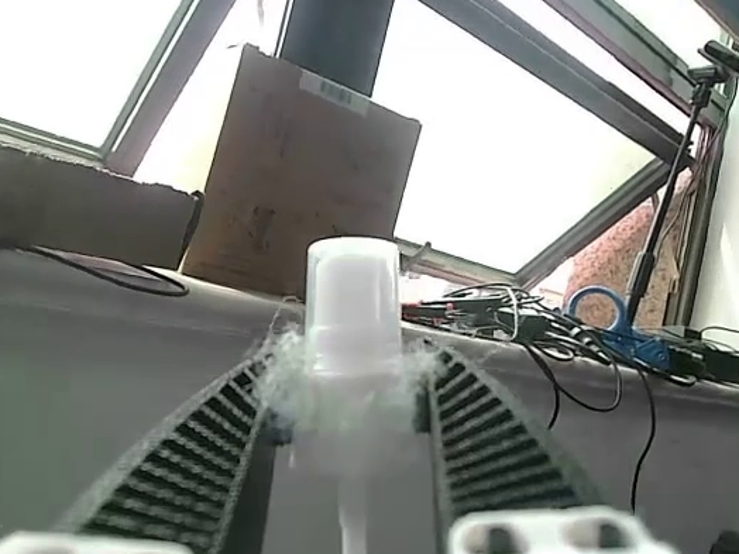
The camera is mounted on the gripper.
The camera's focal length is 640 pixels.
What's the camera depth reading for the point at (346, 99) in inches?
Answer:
19.7 inches
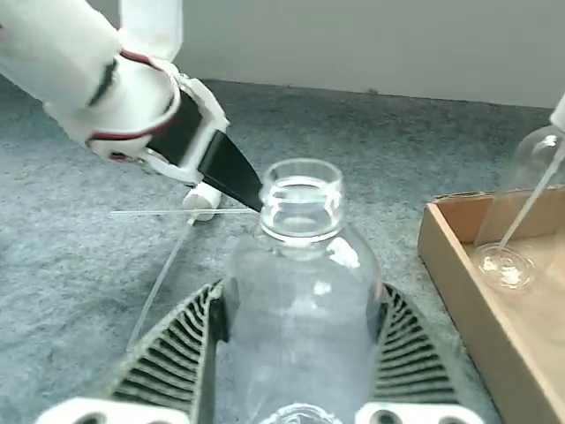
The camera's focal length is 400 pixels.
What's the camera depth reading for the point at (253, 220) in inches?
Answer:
11.4 inches
